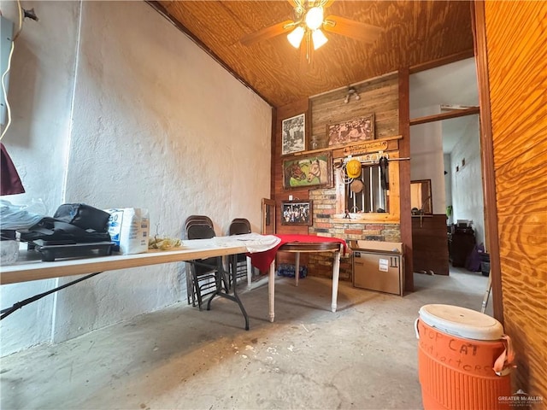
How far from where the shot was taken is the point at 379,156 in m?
3.51

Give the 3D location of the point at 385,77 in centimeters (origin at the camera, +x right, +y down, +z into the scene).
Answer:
(192, -221, 363)

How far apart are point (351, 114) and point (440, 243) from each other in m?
3.26

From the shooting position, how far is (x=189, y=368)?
1389mm

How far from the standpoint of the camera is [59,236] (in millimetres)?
933

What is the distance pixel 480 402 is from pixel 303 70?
407 centimetres

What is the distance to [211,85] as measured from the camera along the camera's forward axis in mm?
3174

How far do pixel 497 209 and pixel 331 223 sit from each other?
277 centimetres

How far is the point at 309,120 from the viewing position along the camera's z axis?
4.31 meters

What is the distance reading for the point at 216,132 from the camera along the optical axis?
3221 millimetres

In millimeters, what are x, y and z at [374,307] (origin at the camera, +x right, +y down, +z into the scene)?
(1180, 1200, 2449)

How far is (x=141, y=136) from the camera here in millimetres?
2264

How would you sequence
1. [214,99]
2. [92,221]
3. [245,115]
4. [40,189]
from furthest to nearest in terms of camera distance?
[245,115], [214,99], [40,189], [92,221]

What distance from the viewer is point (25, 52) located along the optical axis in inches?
61.7

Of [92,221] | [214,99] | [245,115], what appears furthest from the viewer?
[245,115]

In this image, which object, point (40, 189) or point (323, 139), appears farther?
point (323, 139)

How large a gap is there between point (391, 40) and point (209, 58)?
261cm

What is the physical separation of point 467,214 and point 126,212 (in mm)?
8263

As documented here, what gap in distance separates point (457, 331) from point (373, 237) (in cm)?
270

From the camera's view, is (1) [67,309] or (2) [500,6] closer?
(2) [500,6]

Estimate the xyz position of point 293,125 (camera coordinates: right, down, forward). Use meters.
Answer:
(0.42, -1.67, 4.45)

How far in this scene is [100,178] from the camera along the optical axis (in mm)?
1914

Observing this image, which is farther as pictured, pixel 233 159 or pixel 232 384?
pixel 233 159
